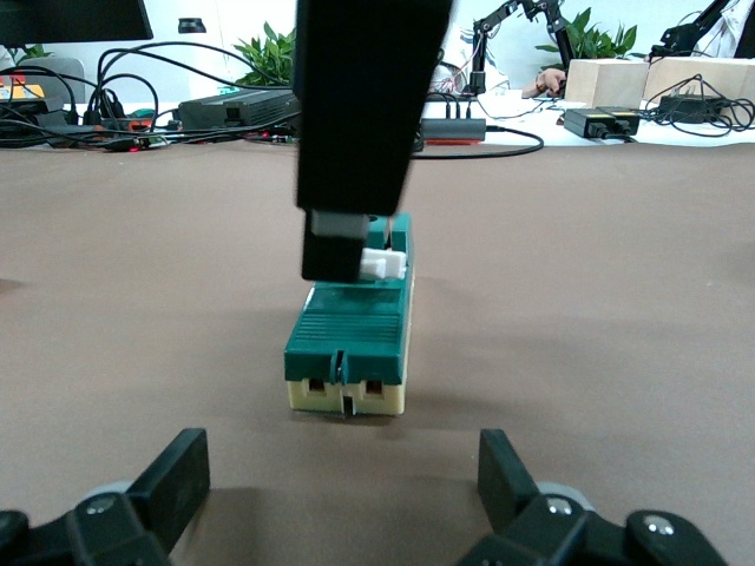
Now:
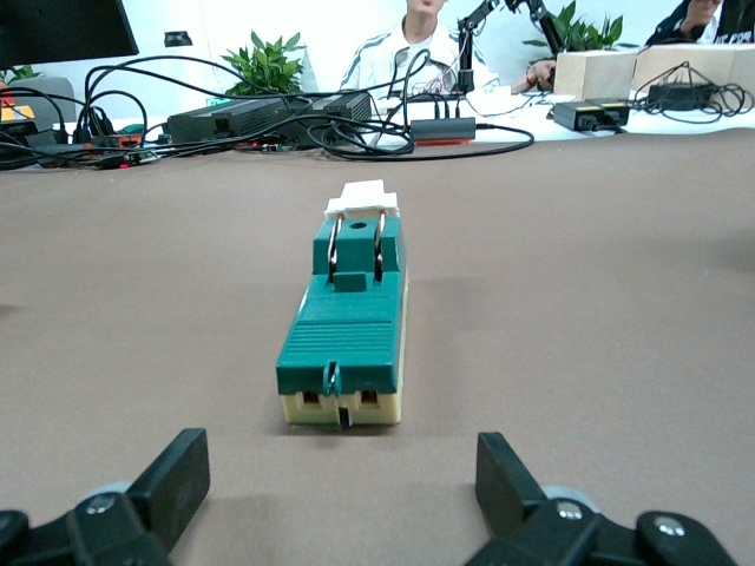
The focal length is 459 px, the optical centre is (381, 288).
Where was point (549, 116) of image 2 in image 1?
[559, 121]
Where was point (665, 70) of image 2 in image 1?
[678, 81]
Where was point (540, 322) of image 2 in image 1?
[544, 324]
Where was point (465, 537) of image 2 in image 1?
[463, 530]
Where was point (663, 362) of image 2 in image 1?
[664, 368]
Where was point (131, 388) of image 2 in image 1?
[138, 368]
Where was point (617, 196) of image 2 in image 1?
[624, 204]
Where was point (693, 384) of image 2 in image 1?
[692, 392]
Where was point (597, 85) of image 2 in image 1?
[608, 93]
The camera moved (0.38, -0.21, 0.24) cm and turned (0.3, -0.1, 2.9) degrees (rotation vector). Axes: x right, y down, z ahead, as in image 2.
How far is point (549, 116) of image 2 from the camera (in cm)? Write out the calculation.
In image 1: (559, 121)
Lens distortion: small
With the camera's turn undone = (559, 121) rotated by (-0.3, 0.1, -2.9) degrees = (551, 115)
Disparity in x = 551 - 549 = 2 px, too small to triangulate
Estimated depth ~ 77.9 cm
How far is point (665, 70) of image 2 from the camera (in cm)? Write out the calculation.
In image 1: (678, 81)
Lens distortion: small
With the camera's turn undone = (678, 81) rotated by (-0.3, 0.1, -2.9) degrees = (668, 69)
Disparity in x = 668 - 665 = 3 px, too small to triangulate
Estimated depth ~ 84.3 cm
